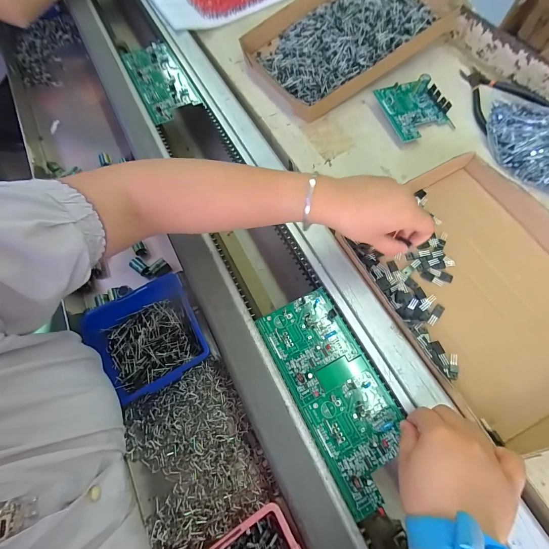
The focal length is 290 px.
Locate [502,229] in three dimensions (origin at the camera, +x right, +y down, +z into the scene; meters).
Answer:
(0.297, -0.059, 0.375)

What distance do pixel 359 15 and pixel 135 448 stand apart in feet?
2.516

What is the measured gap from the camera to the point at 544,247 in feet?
1.191

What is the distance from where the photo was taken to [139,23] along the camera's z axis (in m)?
0.821

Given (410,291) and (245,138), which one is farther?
(245,138)

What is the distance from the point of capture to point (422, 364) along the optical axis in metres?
0.320

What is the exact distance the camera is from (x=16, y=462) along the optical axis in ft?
0.594

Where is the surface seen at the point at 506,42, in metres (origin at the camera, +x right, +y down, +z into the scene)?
(0.388, -0.388, 0.482)

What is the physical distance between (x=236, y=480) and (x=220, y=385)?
10.2cm

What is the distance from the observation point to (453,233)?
15.22 inches

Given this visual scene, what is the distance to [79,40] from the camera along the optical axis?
0.729m

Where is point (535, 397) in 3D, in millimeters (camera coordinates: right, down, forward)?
(292, 138, 322)

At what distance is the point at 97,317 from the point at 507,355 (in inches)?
19.64

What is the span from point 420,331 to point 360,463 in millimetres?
162

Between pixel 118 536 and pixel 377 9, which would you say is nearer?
pixel 118 536

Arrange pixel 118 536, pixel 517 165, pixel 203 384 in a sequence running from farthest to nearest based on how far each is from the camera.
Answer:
pixel 517 165 > pixel 203 384 > pixel 118 536

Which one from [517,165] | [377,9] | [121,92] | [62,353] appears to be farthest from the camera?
[121,92]

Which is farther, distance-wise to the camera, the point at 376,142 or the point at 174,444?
the point at 376,142

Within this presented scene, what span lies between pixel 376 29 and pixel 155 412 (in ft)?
2.286

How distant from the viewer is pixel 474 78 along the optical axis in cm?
50.7

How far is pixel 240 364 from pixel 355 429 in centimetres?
14.0

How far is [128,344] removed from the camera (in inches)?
14.34

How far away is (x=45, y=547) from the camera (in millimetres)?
182
